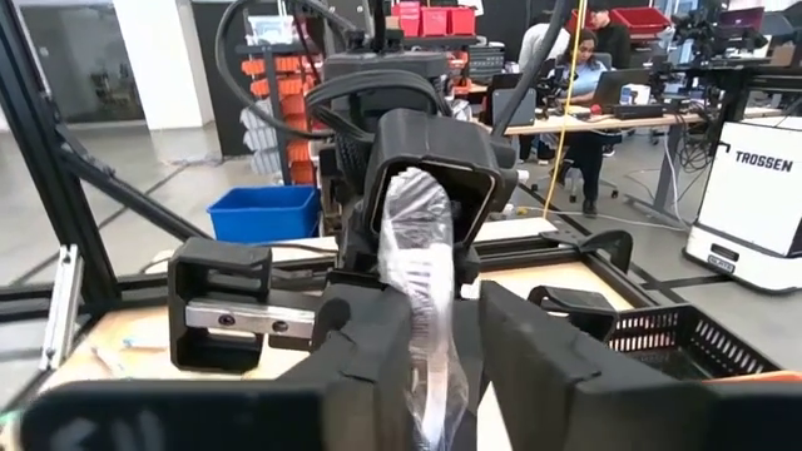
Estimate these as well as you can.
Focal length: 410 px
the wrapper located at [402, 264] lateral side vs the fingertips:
left
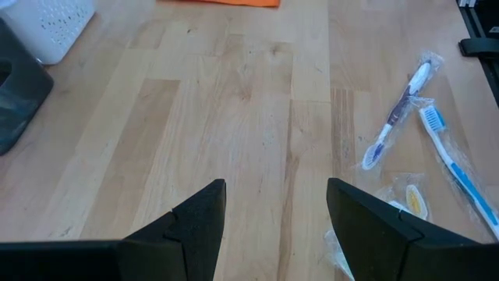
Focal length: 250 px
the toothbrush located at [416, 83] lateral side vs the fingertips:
right
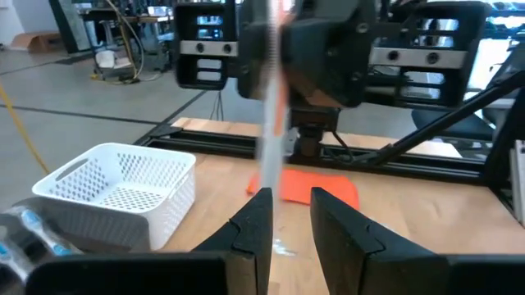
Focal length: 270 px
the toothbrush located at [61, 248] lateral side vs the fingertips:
left
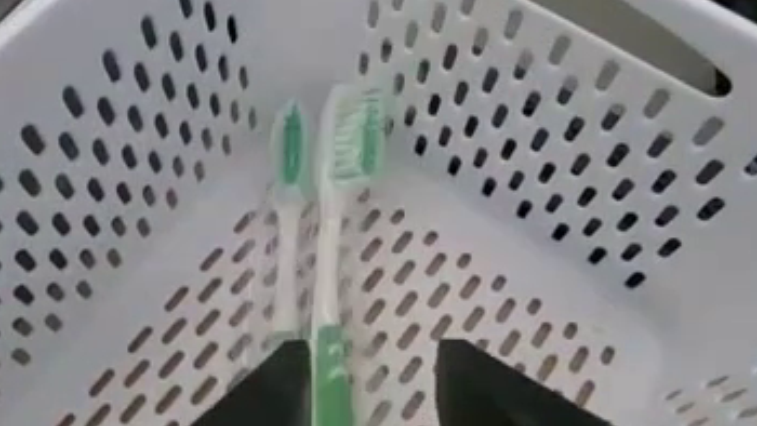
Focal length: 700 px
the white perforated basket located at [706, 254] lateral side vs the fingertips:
right
